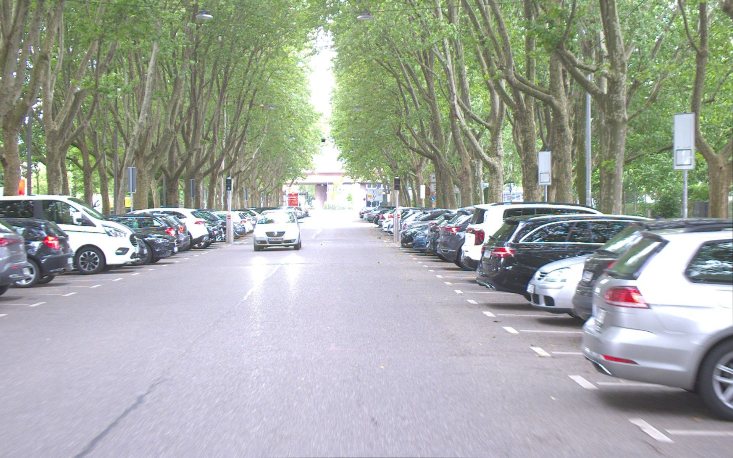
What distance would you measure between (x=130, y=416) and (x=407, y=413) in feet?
6.67

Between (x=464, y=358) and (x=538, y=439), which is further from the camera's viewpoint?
(x=464, y=358)

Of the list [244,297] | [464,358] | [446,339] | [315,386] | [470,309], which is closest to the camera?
[315,386]

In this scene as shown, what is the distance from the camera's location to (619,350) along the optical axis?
9630mm

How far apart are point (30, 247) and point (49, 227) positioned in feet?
14.5

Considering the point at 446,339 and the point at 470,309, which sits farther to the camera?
the point at 470,309

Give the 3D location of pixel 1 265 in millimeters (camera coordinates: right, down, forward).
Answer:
(-5658, 640, 20426)

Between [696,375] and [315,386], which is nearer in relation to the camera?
[696,375]

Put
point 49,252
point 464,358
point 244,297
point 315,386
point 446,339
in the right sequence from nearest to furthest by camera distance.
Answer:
point 315,386, point 464,358, point 446,339, point 244,297, point 49,252

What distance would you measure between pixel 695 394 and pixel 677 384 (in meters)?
0.17

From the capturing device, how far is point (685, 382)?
371 inches

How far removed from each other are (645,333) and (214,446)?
3.29m

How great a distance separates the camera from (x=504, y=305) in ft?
67.9

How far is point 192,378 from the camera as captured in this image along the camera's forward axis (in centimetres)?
1155

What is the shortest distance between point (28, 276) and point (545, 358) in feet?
38.1

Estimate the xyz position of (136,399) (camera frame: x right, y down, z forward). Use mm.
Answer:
(-1805, 1374, 10369)

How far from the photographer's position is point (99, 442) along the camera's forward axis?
8521 millimetres

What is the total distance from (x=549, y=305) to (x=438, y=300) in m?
4.11

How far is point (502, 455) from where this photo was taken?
26.6 ft

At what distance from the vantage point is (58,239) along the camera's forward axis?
26.5 meters

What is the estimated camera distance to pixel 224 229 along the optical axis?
51.8 meters

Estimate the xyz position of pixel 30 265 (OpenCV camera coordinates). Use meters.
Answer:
(-5.68, 0.70, 22.29)

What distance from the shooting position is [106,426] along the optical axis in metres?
9.04
